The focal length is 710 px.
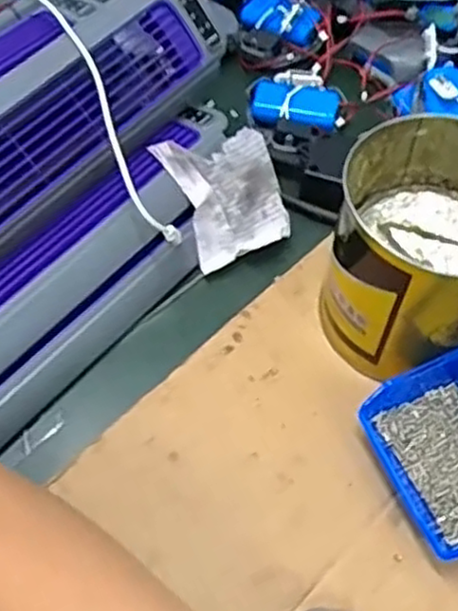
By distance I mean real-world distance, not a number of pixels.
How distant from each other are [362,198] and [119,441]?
22.2 centimetres

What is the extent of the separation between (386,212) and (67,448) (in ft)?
0.862

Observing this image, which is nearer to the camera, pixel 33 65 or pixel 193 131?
pixel 33 65

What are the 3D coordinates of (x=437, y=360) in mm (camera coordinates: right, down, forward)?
(128, 34, 424)

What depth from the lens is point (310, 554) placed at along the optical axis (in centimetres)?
41.1

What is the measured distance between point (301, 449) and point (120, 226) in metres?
0.185

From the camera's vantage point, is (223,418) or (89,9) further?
(89,9)

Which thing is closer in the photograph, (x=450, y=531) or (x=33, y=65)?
(x=450, y=531)

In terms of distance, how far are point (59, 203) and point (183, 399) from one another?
14.8 cm

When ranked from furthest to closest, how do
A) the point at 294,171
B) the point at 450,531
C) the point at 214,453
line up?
the point at 294,171, the point at 214,453, the point at 450,531

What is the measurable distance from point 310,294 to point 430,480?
0.155 meters

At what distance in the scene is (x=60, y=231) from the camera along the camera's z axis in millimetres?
467

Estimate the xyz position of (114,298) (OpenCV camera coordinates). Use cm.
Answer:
(-7.5, -0.3, 48.0)

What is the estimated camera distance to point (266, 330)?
0.487 meters

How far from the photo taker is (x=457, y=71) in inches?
21.94

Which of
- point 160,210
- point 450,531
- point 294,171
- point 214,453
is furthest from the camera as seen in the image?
point 294,171

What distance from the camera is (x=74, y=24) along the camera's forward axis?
1.641ft

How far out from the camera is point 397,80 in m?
0.576

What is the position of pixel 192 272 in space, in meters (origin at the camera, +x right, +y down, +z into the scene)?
(-0.025, -0.022, 0.512)

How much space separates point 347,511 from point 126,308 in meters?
0.198

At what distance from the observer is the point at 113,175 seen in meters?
0.486

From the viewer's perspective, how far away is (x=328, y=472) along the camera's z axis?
0.431 meters

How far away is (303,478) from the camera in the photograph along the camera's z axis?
43.1 centimetres
